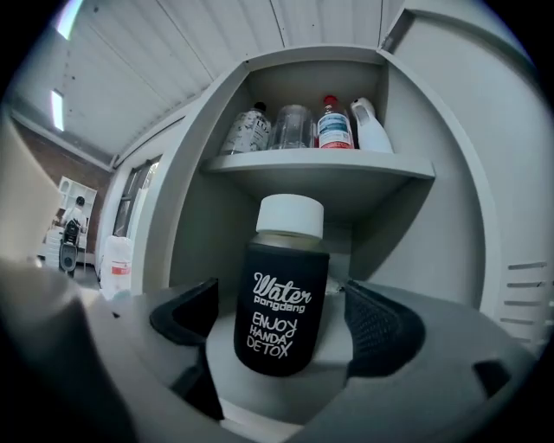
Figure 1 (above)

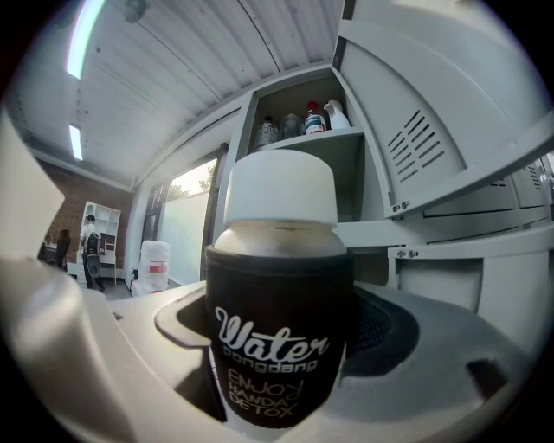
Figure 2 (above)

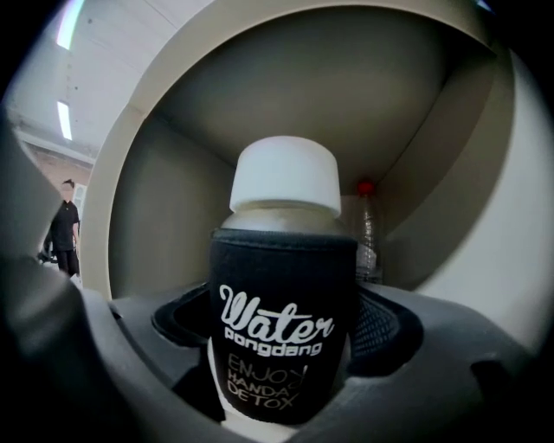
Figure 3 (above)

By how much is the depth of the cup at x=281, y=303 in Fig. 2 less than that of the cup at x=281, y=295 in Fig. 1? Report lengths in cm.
2.1 centimeters
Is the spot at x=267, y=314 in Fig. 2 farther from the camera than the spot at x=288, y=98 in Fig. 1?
no
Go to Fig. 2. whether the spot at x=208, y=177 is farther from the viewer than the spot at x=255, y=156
yes
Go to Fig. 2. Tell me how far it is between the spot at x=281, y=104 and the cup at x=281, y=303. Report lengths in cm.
about 51.3 centimeters
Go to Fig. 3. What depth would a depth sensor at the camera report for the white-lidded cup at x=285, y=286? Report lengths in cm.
about 6.4 centimeters
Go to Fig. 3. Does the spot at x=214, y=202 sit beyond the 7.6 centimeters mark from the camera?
yes
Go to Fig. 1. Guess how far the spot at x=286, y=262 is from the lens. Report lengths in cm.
about 8.8 centimeters
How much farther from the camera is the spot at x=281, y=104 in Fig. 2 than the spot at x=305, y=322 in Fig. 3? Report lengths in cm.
28.4 centimeters
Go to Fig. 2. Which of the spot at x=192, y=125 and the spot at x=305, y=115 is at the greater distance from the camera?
the spot at x=192, y=125
